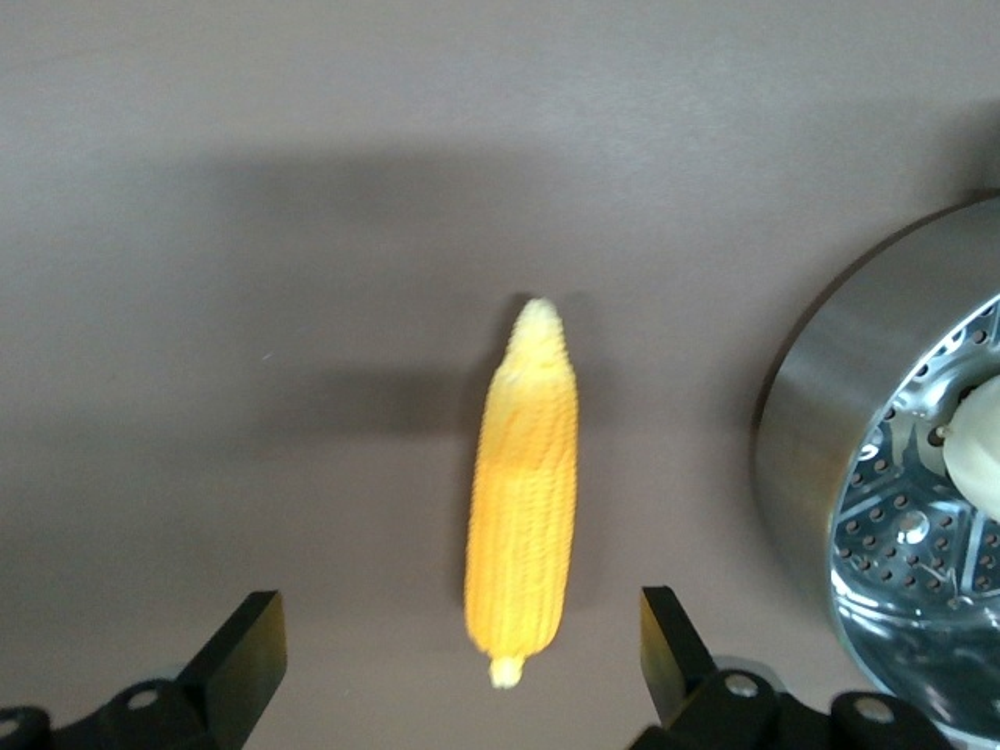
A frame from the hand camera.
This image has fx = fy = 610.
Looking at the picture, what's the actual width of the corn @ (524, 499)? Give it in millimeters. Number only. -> 48
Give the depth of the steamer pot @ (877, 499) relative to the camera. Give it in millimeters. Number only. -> 298
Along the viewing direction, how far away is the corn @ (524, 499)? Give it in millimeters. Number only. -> 264
